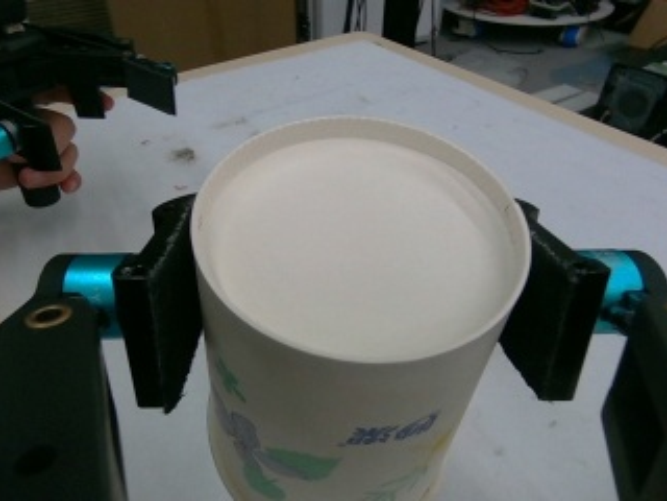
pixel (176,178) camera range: 38.2 cm
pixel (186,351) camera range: 8.7 cm
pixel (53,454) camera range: 4.5 cm
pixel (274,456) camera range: 8.6 cm
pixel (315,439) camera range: 7.8 cm
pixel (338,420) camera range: 7.3 cm
